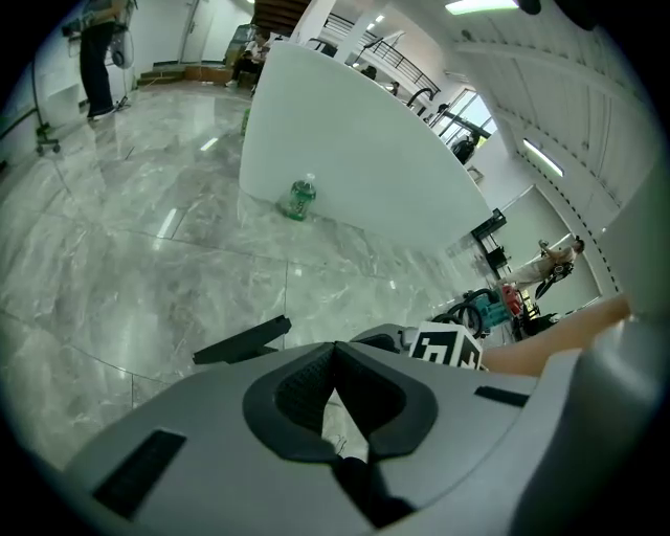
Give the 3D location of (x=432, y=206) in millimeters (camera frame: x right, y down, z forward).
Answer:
(543, -327, 764)

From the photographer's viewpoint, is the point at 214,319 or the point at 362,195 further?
the point at 362,195

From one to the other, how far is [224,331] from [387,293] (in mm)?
680

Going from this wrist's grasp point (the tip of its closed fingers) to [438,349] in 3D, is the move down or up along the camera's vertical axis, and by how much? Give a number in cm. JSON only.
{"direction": "down", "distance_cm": 3.5}

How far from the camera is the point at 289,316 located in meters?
0.47

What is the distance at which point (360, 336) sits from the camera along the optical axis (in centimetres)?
28.2

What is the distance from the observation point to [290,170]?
1.832 feet

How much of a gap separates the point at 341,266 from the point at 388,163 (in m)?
0.47

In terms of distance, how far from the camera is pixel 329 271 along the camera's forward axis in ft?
2.10

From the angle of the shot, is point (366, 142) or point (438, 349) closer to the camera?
point (438, 349)

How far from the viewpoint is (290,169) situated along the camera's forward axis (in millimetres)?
555

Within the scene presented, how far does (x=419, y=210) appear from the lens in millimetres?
791

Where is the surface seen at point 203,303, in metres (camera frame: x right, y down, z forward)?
(-0.366, 0.104, 0.366)

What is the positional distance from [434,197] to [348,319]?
74.6 cm

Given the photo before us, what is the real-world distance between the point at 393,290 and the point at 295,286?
1.639ft

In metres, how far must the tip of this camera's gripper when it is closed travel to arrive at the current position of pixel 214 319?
0.43

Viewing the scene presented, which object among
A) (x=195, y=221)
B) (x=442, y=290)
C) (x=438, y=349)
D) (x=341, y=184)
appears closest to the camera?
(x=438, y=349)

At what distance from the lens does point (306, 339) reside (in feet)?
1.52

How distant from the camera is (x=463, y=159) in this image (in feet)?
6.75

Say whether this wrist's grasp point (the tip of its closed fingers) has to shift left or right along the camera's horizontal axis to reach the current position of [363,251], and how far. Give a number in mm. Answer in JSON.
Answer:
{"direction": "right", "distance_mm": 145}

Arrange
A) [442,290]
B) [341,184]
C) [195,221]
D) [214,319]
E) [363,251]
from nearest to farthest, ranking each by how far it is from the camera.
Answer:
[214,319]
[195,221]
[341,184]
[363,251]
[442,290]

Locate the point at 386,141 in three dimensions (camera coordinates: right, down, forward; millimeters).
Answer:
(193, -458, 481)

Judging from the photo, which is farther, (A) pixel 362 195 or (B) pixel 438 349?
(A) pixel 362 195

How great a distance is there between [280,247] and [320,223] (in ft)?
0.87

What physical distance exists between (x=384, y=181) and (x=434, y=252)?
0.86m

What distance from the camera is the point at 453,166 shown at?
1.814 feet

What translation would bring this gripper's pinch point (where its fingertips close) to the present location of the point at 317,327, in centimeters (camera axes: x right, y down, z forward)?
(-6.3, 14.9, 39.3)
